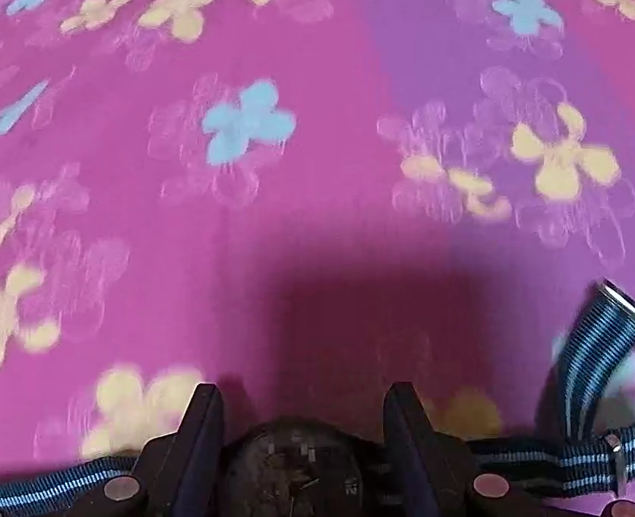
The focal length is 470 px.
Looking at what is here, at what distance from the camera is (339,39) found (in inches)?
7.64

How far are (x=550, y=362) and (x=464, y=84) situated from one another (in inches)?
4.52

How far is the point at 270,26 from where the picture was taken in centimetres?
20.1

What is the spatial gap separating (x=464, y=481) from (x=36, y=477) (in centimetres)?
13.1

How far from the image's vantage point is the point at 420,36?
0.193 metres

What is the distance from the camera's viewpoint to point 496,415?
0.123 metres

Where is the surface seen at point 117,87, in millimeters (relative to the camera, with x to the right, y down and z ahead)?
(-91, -80, 192)

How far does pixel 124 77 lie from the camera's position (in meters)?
0.194

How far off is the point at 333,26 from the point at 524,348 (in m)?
0.160

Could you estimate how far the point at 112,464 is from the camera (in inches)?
4.73

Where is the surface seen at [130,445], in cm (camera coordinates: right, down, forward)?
(-5.6, 5.6, 12.5)

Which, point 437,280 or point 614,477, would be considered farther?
point 437,280

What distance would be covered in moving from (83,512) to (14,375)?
0.320ft

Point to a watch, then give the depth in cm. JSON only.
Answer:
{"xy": [295, 490], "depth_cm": 10.4}

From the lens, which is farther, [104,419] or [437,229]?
[437,229]

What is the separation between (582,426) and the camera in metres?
0.116

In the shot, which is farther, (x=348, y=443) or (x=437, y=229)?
(x=437, y=229)

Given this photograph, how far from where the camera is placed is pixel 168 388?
13.3cm
